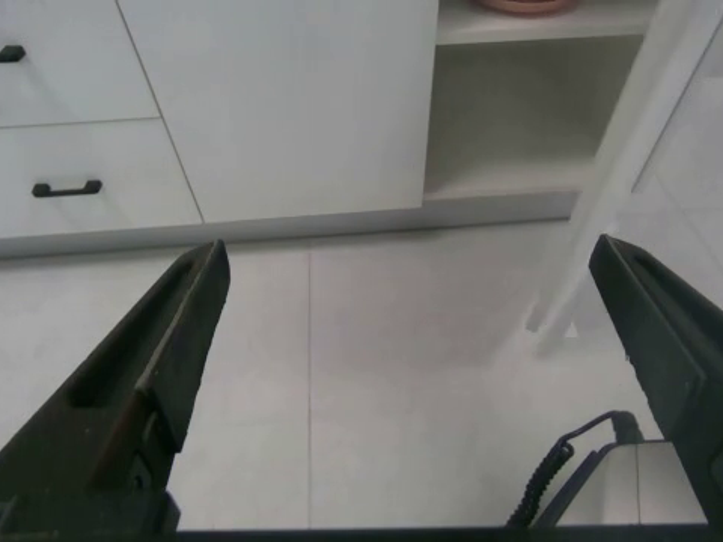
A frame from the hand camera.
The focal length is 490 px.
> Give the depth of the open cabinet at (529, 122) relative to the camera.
roughly 39.8 inches
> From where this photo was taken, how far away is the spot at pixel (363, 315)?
roughly 33.9 inches
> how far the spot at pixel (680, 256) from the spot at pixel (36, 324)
roughly 47.9 inches
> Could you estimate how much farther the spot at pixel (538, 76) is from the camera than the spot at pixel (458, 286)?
roughly 9.1 inches
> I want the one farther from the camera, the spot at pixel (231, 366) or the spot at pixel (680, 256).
the spot at pixel (680, 256)
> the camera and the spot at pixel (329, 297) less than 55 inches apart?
yep
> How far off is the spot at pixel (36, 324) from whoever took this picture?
roughly 33.8 inches
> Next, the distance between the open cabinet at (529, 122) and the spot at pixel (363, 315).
roughly 21.2 inches
